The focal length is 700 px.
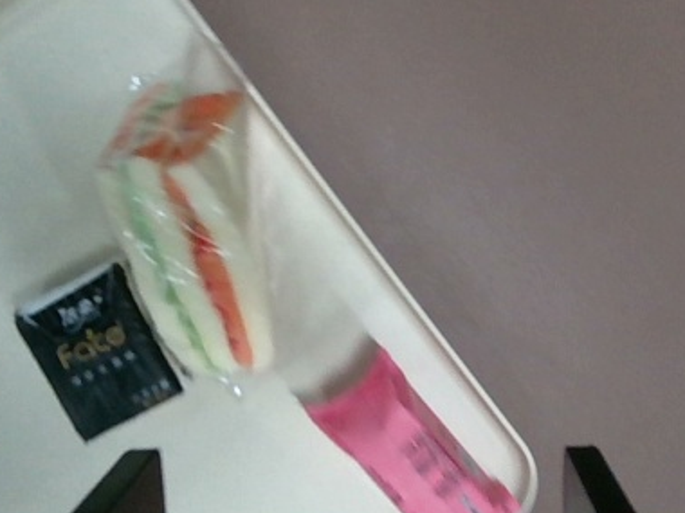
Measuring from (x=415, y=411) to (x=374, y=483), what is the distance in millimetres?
60

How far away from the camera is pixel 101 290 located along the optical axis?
344 mm

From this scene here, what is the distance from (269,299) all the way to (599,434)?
206 mm

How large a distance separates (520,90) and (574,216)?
0.077 meters

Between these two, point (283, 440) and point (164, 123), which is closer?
point (164, 123)

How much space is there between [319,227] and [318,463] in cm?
12.8

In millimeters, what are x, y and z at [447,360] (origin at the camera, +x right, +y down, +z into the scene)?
(59, 57, 382)

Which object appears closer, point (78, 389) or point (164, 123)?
point (164, 123)

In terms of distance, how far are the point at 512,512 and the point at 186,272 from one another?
0.217 meters

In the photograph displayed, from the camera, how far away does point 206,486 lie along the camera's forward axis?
38.3 cm

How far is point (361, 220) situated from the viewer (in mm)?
375

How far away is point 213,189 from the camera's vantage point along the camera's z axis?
303 millimetres

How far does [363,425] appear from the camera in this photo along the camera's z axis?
1.142 ft

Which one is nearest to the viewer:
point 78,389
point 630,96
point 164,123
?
point 164,123

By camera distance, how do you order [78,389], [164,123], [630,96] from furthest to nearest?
[630,96] → [78,389] → [164,123]

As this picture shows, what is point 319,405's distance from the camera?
1.249 feet

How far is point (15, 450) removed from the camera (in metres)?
0.376

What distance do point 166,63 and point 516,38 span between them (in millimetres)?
186

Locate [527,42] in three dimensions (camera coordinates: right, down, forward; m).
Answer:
(0.102, -0.118, 0.369)

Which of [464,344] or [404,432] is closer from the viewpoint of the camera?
[404,432]

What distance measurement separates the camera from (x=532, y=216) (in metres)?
0.379

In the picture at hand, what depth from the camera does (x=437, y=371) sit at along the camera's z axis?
382mm

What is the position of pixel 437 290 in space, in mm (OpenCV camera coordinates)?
(52, 19, 380)
